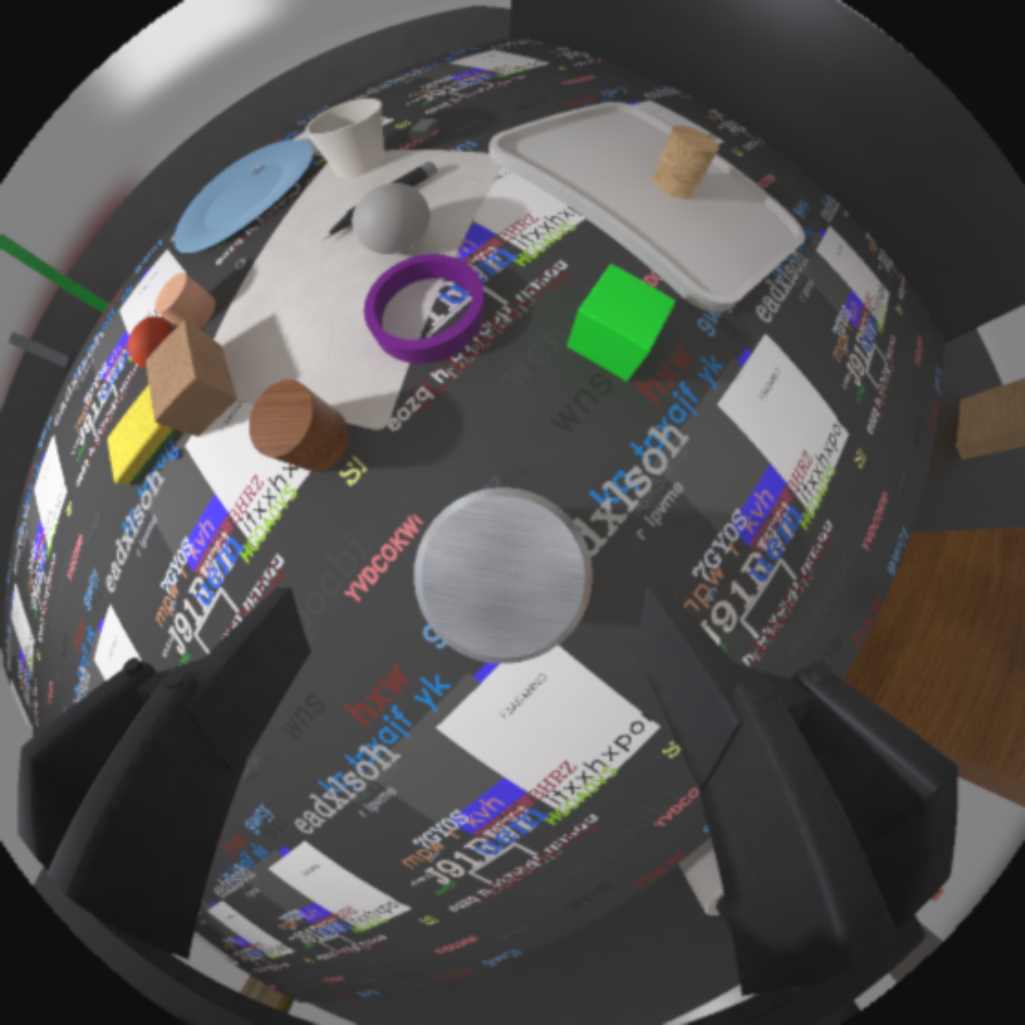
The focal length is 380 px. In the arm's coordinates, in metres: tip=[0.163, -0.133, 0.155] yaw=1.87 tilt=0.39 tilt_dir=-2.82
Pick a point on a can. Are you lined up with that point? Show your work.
Can: pixel (502, 575)
Going straight down, the gripper lands at: (479, 593)
Gap right in the image ≈ 0.009 m
Gap up in the image ≈ 0.007 m
Image right, in the arm's axes = (cos(yaw), sin(yaw)) = (cos(1.87), sin(1.87)) = (-0.295, 0.956)
Image up, in the arm's axes = (-sin(yaw), cos(yaw)) = (-0.956, -0.295)
Move = gap right × image right + gap up × image up = 0.009 × (-0.295, 0.956) + 0.007 × (-0.956, -0.295) = (-0.009, 0.007) m
Goal = tip + move = (0.163, -0.133) + (-0.009, 0.007) = (0.154, -0.126) m
Length of the move = √((-0.009)² + 0.007²) = 0.011 m
Lined up (within 0.02 m)? 0.011 < 0.02, so yes
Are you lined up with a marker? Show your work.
Marker: pixel (409, 178)
Going straight down, the gripper lands at: (479, 593)
Gap right in the image ≈ -0.081 m
Gap up in the image ≈ 0.374 m
Image right, in the arm's axes = (cos(yaw), sin(yaw)) = (cos(1.87), sin(1.87)) = (-0.295, 0.956)
Image up, in the arm's axes = (-sin(yaw), cos(yaw)) = (-0.956, -0.295)
Move = gap right × image right + gap up × image up = -0.081 × (-0.295, 0.956) + 0.374 × (-0.956, -0.295) = (-0.334, -0.188) m
Goal = tip + move = (0.163, -0.133) + (-0.334, -0.188) = (-0.171, -0.321) m
Length of the move = √((-0.334)² + (-0.188)²) = 0.383 m
Lined up (within 0.02 m)? 0.383 ≥ 0.02, so no
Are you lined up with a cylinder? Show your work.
Cylinder: pixel (297, 427)
Going straight down, the gripper lands at: (479, 593)
Gap right in the image ≈ -0.116 m
Gap up in the image ≈ 0.089 m
Image right, in the arm's axes = (cos(yaw), sin(yaw)) = (cos(1.87), sin(1.87)) = (-0.295, 0.956)
Image up, in the arm's axes = (-sin(yaw), cos(yaw)) = (-0.956, -0.295)
Move = gap right × image right + gap up × image up = -0.116 × (-0.295, 0.956) + 0.089 × (-0.956, -0.295) = (-0.051, -0.137) m
Goal = tip + move = (0.163, -0.133) + (-0.051, -0.137) = (0.112, -0.270) m
Length of the move = √((-0.051)² + (-0.137)²) = 0.146 m
Lined up (within 0.02 m)? 0.146 ≥ 0.02, so no
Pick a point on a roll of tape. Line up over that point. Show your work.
Roll of tape: pixel (409, 277)
Going straight down, the gripper lands at: (479, 593)
Gap right in the image ≈ -0.065 m
Gap up in the image ≈ 0.234 m
Image right, in the arm's axes = (cos(yaw), sin(yaw)) = (cos(1.87), sin(1.87)) = (-0.295, 0.956)
Image up, in the arm's axes = (-sin(yaw), cos(yaw)) = (-0.956, -0.295)
Move = gap right × image right + gap up × image up = -0.065 × (-0.295, 0.956) + 0.234 × (-0.956, -0.295) = (-0.205, -0.131) m
Goal = tip + move = (0.163, -0.133) + (-0.205, -0.131) = (-0.042, -0.264) m
Length of the move = √((-0.205)² + (-0.131)²) = 0.243 m
Already lined up (within 0.02 m)? 0.243 ≥ 0.02, so no
